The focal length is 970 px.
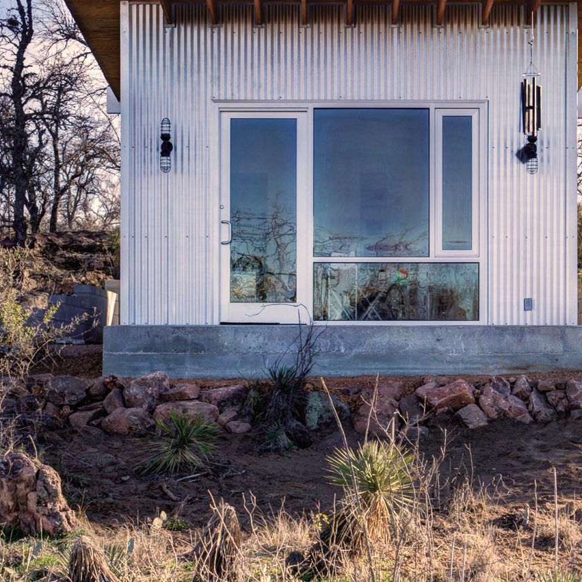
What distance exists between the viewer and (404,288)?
853cm

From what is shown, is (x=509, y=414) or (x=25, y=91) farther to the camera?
(x=25, y=91)

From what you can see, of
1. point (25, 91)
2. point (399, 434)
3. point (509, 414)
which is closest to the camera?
point (399, 434)

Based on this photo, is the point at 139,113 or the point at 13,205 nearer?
the point at 139,113

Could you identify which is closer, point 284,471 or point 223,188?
point 284,471

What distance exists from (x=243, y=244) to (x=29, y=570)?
13.6 ft

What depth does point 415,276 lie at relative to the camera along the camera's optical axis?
28.0ft

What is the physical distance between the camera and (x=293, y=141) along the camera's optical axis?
864 centimetres

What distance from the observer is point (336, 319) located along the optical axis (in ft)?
28.1

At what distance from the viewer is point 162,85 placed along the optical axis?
866cm

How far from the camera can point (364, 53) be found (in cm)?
856

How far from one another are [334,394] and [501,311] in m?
1.73

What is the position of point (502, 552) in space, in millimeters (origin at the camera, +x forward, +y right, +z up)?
(4955, 1060, -1304)

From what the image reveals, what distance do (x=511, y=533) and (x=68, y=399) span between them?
407 centimetres

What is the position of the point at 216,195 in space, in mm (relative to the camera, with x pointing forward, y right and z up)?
(8612, -656, 848)

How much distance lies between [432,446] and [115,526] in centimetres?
252

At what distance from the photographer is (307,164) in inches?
338

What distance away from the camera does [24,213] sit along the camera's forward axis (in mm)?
16391

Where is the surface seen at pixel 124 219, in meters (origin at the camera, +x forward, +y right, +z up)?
(8.70, -1.47, 0.64)

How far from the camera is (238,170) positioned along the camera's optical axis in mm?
8673

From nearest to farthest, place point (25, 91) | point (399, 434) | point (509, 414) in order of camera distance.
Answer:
1. point (399, 434)
2. point (509, 414)
3. point (25, 91)

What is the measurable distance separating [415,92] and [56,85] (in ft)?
25.1

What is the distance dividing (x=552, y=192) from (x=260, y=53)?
9.45 feet
